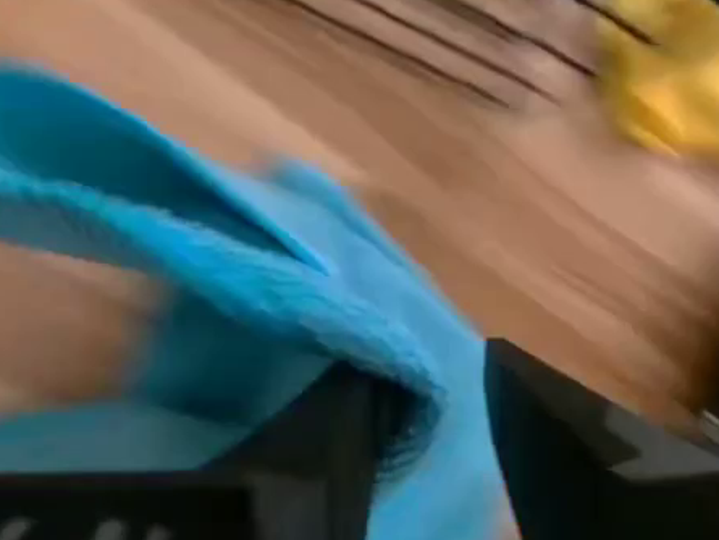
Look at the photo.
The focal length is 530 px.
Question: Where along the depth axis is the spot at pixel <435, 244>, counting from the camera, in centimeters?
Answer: 21.6

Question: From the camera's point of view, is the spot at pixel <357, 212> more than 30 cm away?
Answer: no

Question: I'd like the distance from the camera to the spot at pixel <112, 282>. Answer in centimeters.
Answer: 18.6

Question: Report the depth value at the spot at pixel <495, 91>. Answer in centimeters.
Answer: 22.8

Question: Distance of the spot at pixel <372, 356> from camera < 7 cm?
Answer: no

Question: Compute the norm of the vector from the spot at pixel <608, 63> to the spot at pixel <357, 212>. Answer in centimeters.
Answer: 14.4

